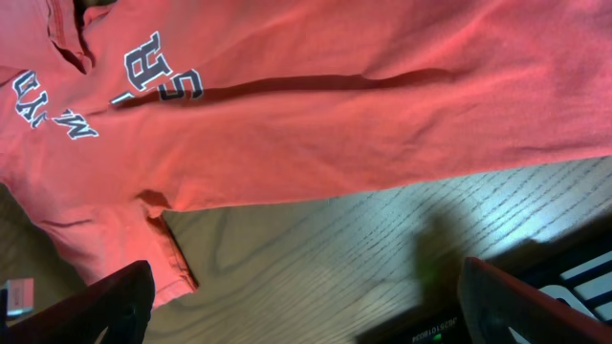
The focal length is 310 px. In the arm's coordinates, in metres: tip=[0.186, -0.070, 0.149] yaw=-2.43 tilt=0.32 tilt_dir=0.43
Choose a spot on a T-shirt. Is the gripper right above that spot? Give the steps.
T-shirt: pixel (194, 104)
Spot straight below the gripper: (367, 149)
Gap right in the image ~ -0.154 m
Gap up in the image ~ 0.028 m
Image right, in the arm's axes = (cos(yaw), sin(yaw)) = (cos(-2.43), sin(-2.43)) = (-0.757, -0.653)
Image up, in the arm's axes = (-sin(yaw), cos(yaw)) = (0.653, -0.757)
Move = gap right * image right + gap up * image up = -0.154 * (-0.757, -0.653) + 0.028 * (0.653, -0.757) = (0.135, 0.079) m
Target = tip + move = (0.186, -0.070) + (0.135, 0.079) = (0.321, 0.009) m
Length of the move = sqrt(0.135**2 + 0.079**2) = 0.156 m
Lined up (within 0.02 m)? 0.156 >= 0.02, so no
